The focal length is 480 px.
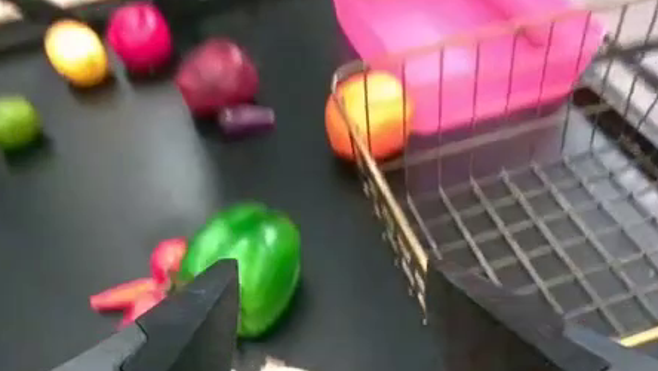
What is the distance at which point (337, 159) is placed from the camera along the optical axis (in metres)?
0.44

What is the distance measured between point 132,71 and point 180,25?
104 mm

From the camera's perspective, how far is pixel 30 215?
416 mm

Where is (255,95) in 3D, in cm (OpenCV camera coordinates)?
(-7.8, -9.5, 51.2)

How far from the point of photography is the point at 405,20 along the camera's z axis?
0.59 meters

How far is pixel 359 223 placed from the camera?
394mm

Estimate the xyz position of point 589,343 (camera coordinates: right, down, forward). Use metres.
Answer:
(0.037, 0.022, 0.069)

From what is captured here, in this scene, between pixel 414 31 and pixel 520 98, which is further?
pixel 414 31

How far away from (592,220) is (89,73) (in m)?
0.51

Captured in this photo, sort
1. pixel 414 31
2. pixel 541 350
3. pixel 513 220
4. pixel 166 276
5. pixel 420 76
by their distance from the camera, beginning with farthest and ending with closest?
1. pixel 414 31
2. pixel 420 76
3. pixel 513 220
4. pixel 166 276
5. pixel 541 350

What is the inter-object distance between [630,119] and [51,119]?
567 mm

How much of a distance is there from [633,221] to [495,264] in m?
0.11

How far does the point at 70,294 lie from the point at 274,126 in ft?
0.77

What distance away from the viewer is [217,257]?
29.3cm

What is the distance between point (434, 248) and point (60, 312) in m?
0.29

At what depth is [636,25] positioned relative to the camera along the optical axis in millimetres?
1928

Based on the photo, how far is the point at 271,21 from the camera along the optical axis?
61.0 centimetres

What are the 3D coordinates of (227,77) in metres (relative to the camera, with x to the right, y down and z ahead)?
(-0.096, -0.101, 0.454)

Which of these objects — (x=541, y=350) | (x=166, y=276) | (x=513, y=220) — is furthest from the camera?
(x=513, y=220)

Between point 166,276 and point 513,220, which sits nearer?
point 166,276

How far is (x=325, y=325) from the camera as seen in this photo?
0.34 m

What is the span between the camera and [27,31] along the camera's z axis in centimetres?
60.3
